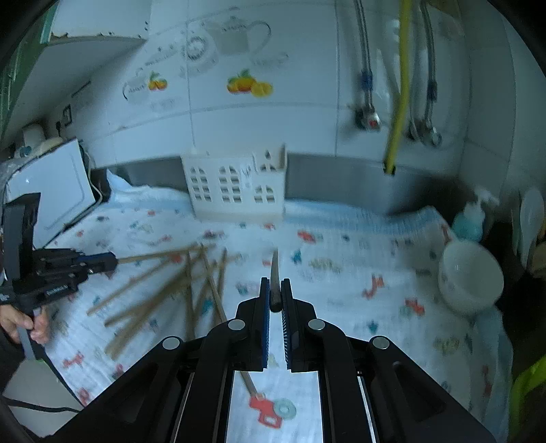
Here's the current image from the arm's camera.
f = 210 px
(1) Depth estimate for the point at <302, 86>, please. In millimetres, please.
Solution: 341 mm
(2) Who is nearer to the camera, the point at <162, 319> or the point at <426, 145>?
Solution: the point at <162, 319>
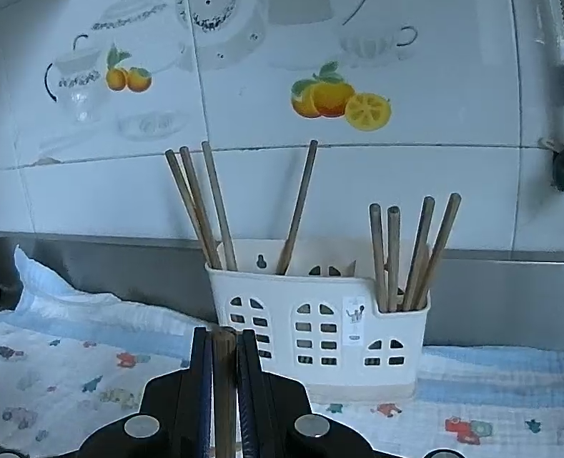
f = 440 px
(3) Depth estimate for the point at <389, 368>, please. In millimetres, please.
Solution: 378 mm
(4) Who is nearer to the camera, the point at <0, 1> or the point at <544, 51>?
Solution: the point at <544, 51>
